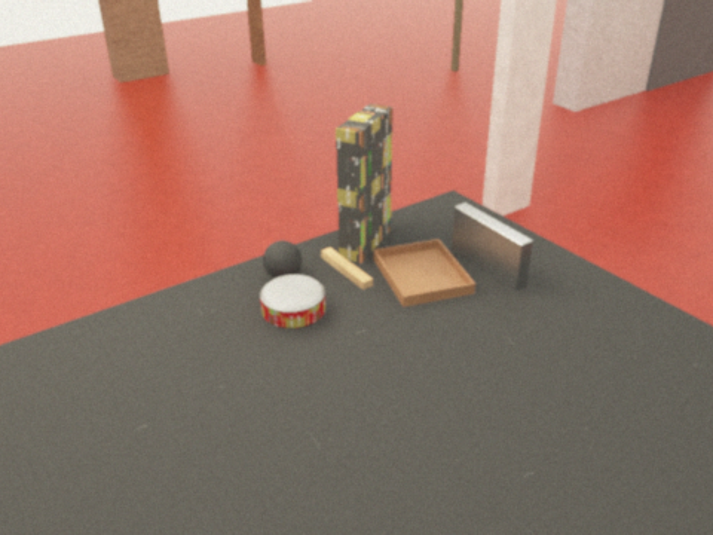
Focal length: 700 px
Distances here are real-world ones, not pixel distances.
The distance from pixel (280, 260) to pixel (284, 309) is 106 mm.
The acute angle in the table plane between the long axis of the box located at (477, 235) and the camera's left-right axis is 57°.
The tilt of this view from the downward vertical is 58°.
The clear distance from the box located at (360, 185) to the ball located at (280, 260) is 66 mm.
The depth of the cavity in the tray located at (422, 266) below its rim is 14 mm.
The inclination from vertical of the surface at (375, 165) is 0°.
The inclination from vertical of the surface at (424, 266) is 90°.
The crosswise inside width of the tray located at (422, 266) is 100 mm.
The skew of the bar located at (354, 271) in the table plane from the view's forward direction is 35°.
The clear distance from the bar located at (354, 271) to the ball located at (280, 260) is 48 mm.
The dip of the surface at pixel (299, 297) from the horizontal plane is 1°.
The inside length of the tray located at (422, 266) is 126 mm.
